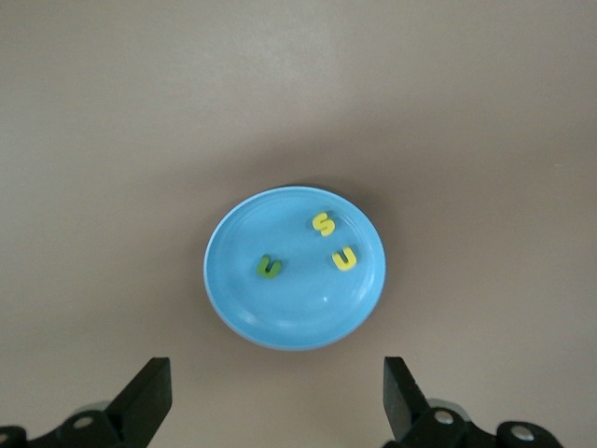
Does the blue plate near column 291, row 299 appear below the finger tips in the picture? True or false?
false
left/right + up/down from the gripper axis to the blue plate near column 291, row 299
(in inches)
left 0.1 inches; down 1.7 inches
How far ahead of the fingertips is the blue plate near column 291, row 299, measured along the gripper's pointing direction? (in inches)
10.1 inches
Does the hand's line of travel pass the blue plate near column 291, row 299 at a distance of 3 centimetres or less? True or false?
false
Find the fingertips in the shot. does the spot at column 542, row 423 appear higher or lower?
lower
